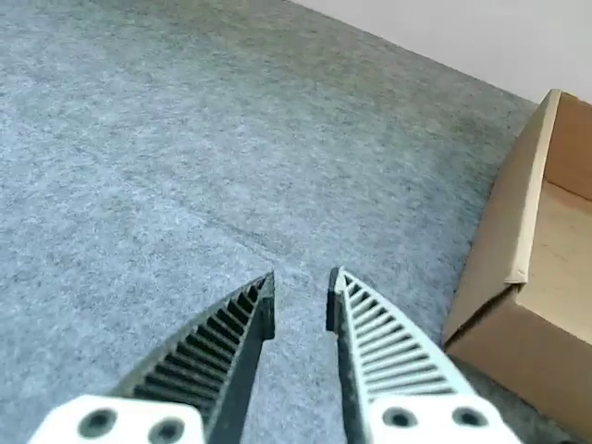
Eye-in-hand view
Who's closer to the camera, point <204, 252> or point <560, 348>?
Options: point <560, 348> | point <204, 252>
point <560, 348>
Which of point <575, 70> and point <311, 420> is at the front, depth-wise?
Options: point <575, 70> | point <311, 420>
point <311, 420>
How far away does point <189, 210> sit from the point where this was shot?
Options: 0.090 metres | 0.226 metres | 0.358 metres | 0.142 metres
0.226 metres
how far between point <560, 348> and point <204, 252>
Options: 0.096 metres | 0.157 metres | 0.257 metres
0.157 metres
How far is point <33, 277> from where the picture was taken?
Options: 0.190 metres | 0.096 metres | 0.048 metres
0.190 metres
